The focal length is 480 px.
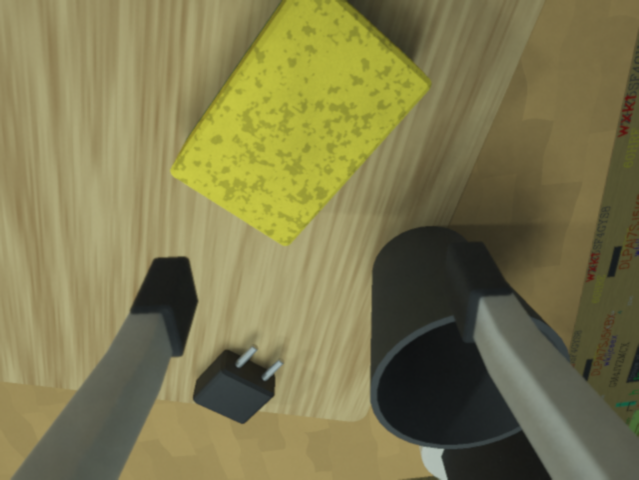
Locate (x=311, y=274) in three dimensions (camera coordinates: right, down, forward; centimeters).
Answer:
(-0.5, 1.9, 26.9)

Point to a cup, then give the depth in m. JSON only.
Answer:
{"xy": [437, 364], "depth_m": 0.254}

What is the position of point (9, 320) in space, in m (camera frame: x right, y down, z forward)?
(-0.177, 0.046, 0.276)

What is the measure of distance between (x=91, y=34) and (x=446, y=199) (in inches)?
7.00

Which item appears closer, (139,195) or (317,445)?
(139,195)

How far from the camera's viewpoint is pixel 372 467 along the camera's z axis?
0.368 metres

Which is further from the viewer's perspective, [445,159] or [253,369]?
[253,369]

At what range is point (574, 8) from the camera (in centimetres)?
20.3

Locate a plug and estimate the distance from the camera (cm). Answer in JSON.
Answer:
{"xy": [236, 385], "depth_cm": 28.4}

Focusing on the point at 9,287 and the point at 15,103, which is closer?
the point at 15,103

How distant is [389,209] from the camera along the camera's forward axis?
249 mm

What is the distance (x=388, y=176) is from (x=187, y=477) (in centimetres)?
27.8

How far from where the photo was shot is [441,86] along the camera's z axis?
0.217 meters

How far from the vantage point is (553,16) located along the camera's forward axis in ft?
0.669

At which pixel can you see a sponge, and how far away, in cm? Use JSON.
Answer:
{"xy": [299, 116], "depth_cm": 18.5}

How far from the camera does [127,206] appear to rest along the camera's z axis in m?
0.241

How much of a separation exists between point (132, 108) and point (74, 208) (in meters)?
0.063

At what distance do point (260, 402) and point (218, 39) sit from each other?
203 mm

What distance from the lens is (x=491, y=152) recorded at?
0.235m

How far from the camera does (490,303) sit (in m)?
0.090
